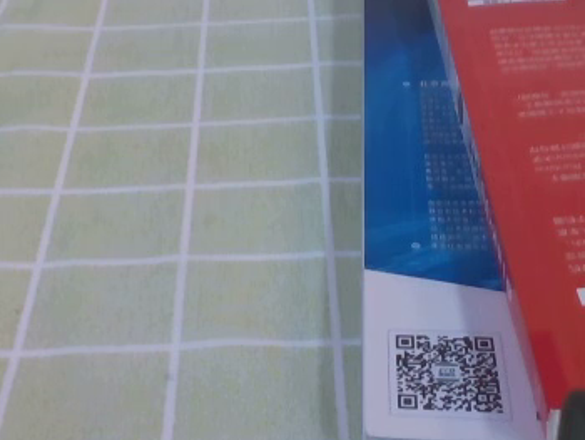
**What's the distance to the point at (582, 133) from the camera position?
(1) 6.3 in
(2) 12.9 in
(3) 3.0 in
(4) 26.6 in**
2

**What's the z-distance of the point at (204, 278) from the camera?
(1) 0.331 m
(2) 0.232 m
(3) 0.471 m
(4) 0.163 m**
1

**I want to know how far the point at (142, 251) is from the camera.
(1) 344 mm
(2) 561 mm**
1

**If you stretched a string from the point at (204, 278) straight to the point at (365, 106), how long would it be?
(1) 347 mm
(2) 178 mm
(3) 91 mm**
3

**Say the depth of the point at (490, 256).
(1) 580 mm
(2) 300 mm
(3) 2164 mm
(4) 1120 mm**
2

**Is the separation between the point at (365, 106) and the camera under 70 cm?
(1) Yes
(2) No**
1

